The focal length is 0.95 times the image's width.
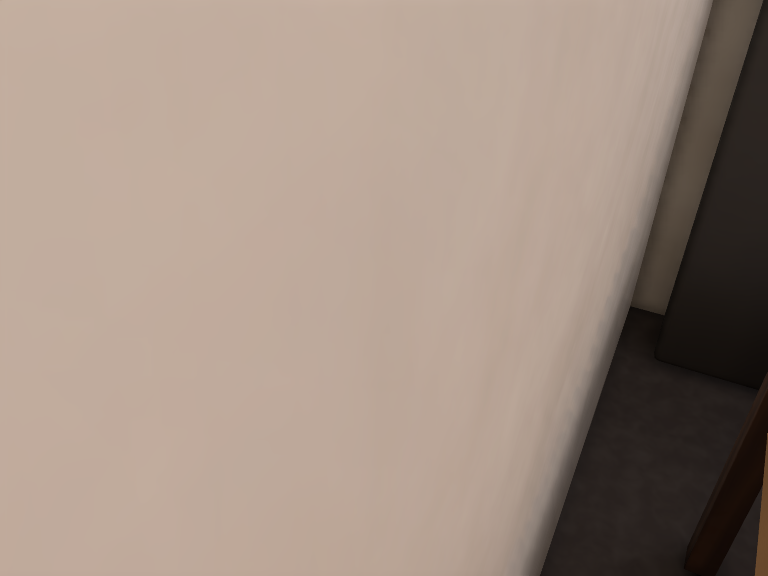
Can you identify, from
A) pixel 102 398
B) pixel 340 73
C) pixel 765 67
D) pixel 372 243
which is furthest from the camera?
pixel 765 67

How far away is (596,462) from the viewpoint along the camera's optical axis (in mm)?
1767

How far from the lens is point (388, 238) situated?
0.178m

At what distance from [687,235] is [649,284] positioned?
0.201 metres

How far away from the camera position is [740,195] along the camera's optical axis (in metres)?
1.662

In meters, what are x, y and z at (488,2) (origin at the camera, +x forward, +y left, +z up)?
(0.199, -0.028, 0.078)

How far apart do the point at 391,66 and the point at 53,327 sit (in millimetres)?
93

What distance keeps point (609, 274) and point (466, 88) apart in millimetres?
806

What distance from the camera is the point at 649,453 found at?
5.866 feet

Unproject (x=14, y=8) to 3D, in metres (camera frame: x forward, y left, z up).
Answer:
(0.070, 0.035, 0.027)

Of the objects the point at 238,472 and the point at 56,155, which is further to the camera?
the point at 238,472

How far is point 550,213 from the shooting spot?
38.9 centimetres

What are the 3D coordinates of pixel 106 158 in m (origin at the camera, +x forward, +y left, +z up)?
(0.086, 0.032, 0.015)

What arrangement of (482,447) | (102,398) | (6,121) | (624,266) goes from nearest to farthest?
(6,121)
(102,398)
(482,447)
(624,266)

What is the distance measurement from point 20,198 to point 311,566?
0.469ft

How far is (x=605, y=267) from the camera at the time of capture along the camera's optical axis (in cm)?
86.0

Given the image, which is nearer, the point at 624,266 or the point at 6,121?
the point at 6,121

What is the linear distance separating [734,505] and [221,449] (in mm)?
1482

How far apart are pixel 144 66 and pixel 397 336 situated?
0.129 m

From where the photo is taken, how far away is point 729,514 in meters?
1.403

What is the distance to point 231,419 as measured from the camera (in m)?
0.130

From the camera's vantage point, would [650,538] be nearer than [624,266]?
No

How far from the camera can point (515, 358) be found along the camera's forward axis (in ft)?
1.363
